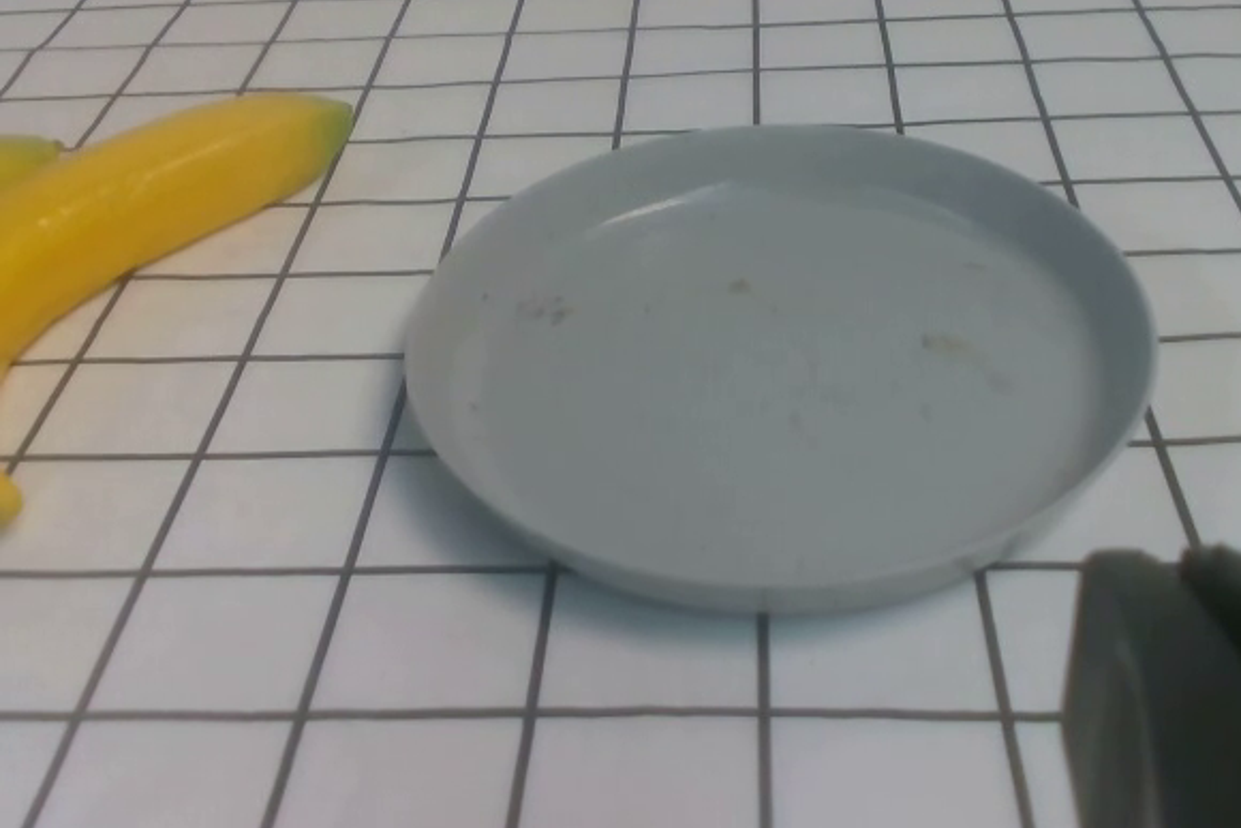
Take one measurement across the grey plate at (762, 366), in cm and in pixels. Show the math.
True size ≈ 18.3 cm
Opposite edges: (407, 357), (1149, 380)
Apparent size = √((1149 − 407)² + (380 − 357)²) = 742 px
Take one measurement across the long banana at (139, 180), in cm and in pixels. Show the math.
True size ≈ 3.6 cm
Opposite edges: (114, 139), (180, 247)
Apparent size = √((180 − 114)² + (247 − 139)²) = 127 px
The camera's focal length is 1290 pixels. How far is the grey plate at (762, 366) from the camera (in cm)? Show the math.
Distance from the camera = focal length × true size ÷ apparent size = 1290 × 18.3 ÷ 742 = 31.8 cm
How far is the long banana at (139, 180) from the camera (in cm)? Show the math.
Distance from the camera = focal length × true size ÷ apparent size = 1290 × 3.6 ÷ 127 = 36.6 cm
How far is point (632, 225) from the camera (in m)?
0.397
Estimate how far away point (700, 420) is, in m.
0.330
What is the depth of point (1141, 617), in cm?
10.1
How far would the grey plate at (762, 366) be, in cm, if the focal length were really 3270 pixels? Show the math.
Distance from the camera = focal length × true size ÷ apparent size = 3270 × 18.3 ÷ 742 = 80.6 cm
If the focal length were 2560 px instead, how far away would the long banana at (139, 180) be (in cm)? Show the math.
Distance from the camera = focal length × true size ÷ apparent size = 2560 × 3.6 ÷ 127 = 72.6 cm
